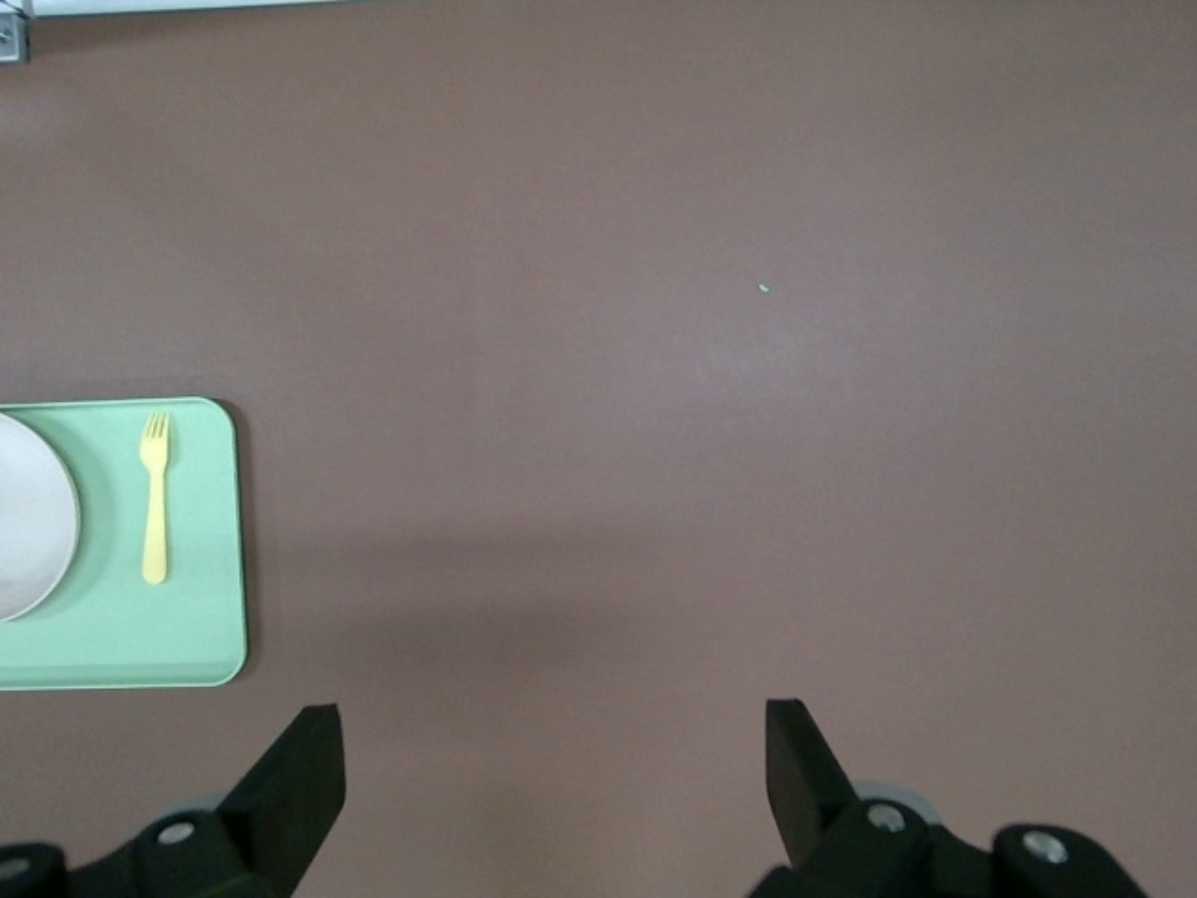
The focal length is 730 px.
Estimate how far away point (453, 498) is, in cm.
65.4
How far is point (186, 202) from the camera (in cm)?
65.4
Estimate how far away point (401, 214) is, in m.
0.644
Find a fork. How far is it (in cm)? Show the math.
Position in the image: (156, 438)
Opposite edges: (150, 582), (155, 414)
Apparent span = √((155 − 150)² + (582 − 414)²) = 168 px
Actual span ≈ 15.7 cm
Depth = focal length × actual span ÷ apparent span = 730 × 15.7 ÷ 168 = 68.2 cm
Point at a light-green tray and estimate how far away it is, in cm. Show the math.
Position in the image: (109, 631)
Opposite edges: (118, 400), (123, 685)
Apparent span = √((123 − 118)² + (685 − 400)²) = 285 px
Actual span ≈ 26.7 cm
Depth = focal length × actual span ÷ apparent span = 730 × 26.7 ÷ 285 = 68.4 cm
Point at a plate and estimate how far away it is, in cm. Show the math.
Position in the image: (40, 506)
Opposite edges: (39, 436), (39, 603)
Apparent span = 603 − 436 = 167 px
Actual span ≈ 15.5 cm
Depth = focal length × actual span ÷ apparent span = 730 × 15.5 ÷ 167 = 67.8 cm
